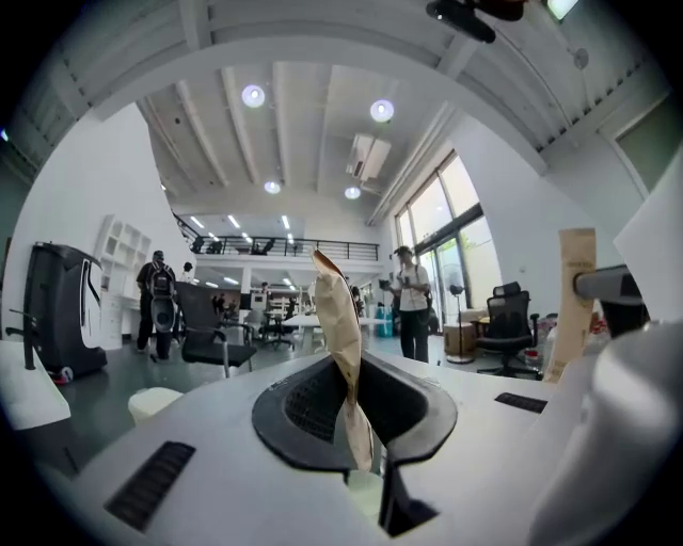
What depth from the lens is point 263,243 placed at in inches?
229.87

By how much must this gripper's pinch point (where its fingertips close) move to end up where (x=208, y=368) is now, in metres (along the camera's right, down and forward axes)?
(-1.709, 1.151, 1.362)

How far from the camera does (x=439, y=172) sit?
135.57 inches

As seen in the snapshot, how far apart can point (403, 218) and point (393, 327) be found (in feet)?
12.62

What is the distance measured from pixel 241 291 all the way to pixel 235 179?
14.476 ft

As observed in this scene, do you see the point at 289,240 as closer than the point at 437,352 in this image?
No

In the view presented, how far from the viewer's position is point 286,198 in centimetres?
572.9

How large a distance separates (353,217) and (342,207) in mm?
617

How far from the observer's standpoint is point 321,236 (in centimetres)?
591.0

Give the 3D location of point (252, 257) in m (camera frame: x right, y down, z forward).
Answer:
(-3.273, -0.518, 5.224)

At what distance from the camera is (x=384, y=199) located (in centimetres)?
518.3

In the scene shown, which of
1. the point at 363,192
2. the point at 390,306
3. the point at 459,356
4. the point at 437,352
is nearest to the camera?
the point at 459,356

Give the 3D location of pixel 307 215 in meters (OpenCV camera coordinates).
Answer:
(-1.419, -2.147, 5.868)

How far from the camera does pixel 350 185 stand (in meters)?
5.72

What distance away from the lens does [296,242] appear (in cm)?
596.5

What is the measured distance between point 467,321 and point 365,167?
15.425ft

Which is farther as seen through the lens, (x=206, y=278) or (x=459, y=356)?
(x=206, y=278)

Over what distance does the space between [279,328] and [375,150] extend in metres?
5.06

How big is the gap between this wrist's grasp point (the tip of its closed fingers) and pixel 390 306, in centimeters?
536.1

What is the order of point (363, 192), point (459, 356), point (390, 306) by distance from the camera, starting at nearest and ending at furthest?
point (459, 356)
point (390, 306)
point (363, 192)

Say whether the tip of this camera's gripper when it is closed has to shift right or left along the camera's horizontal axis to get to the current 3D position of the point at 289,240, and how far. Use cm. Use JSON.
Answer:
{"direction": "left", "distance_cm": 214.4}

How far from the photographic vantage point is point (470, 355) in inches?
71.31

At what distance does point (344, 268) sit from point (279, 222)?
312.5 centimetres

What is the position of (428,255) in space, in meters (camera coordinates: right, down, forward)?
(2.314, -0.468, 4.184)

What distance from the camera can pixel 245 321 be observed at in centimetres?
289.8

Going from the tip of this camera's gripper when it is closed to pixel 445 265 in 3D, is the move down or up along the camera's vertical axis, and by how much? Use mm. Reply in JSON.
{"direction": "up", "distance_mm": 226}

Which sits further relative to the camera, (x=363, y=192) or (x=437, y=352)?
(x=363, y=192)
